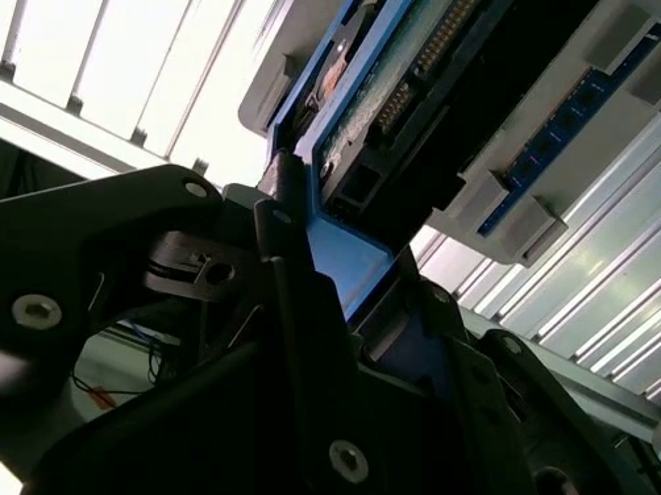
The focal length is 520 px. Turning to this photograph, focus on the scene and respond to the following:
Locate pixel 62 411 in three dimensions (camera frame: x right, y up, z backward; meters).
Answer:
(-0.036, -0.022, -0.068)

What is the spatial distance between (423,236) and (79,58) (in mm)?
233

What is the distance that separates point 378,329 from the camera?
132 millimetres

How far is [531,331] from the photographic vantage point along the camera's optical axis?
0.396m

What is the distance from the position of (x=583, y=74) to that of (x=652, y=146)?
0.242 ft

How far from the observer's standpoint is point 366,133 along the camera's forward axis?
12.5 centimetres

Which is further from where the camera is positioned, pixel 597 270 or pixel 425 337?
pixel 597 270

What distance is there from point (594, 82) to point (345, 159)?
211 millimetres

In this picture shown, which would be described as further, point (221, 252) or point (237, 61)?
point (237, 61)

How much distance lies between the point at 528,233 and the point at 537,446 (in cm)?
23.4

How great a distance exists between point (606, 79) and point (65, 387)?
291 mm

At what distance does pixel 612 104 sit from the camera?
29.9 cm

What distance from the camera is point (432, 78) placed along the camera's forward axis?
0.382ft

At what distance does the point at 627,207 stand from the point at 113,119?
32.3cm

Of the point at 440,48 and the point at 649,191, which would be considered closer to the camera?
the point at 440,48

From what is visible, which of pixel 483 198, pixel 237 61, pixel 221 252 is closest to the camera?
pixel 221 252

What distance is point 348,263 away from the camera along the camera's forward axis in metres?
0.133

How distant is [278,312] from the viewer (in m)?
0.084

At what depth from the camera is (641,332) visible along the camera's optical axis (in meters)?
0.403

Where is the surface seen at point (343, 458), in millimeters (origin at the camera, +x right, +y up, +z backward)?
(1, -27, -66)

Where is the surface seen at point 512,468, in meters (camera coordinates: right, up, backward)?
(0.027, -0.033, -0.079)

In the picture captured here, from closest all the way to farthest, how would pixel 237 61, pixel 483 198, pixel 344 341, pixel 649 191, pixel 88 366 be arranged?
1. pixel 344 341
2. pixel 237 61
3. pixel 483 198
4. pixel 649 191
5. pixel 88 366

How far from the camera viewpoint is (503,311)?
388 millimetres
